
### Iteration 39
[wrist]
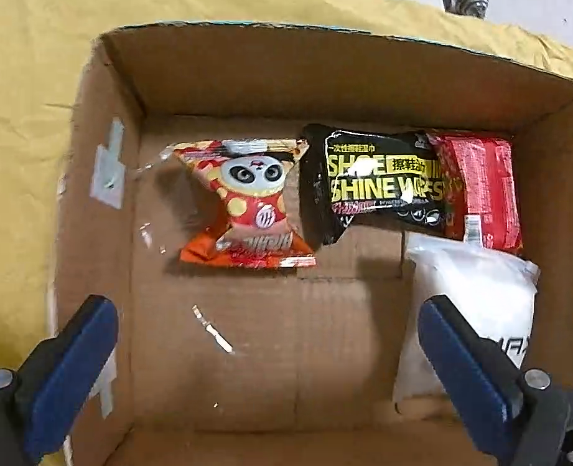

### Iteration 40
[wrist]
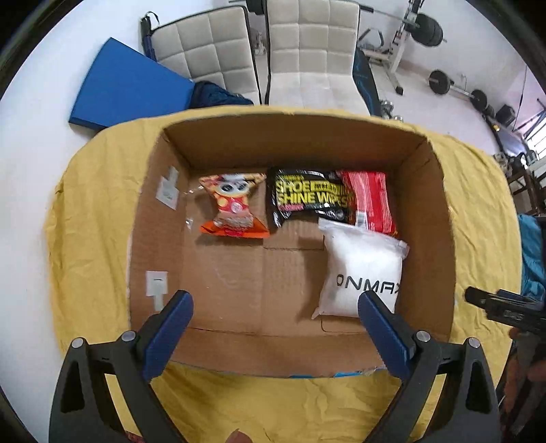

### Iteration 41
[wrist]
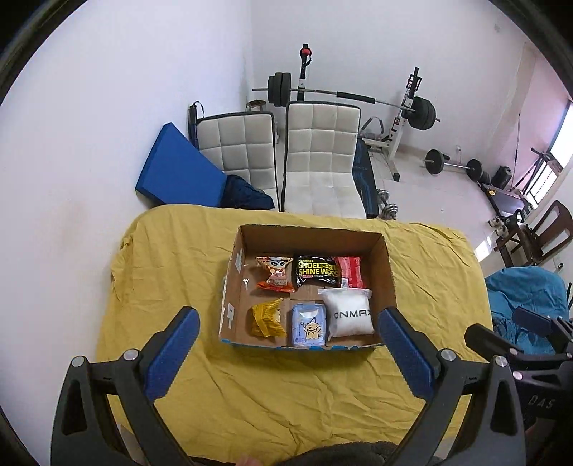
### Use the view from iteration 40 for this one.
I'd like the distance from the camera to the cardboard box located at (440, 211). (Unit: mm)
About 187 millimeters.

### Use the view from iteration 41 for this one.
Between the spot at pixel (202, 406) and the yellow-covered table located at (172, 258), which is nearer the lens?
The spot at pixel (202, 406) is closest.

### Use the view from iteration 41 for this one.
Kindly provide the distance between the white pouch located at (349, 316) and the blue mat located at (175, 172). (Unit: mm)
Best guess: 744 millimeters.

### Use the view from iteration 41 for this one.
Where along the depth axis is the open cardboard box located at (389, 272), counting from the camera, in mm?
Roughly 439 millimeters from the viewpoint.

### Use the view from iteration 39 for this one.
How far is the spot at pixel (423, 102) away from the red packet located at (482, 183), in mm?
Straight line: 74 millimeters.

